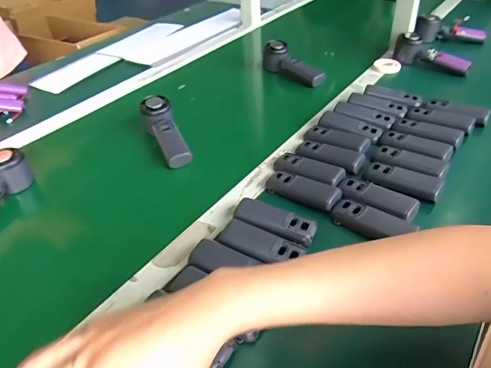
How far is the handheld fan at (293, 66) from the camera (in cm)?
87.2
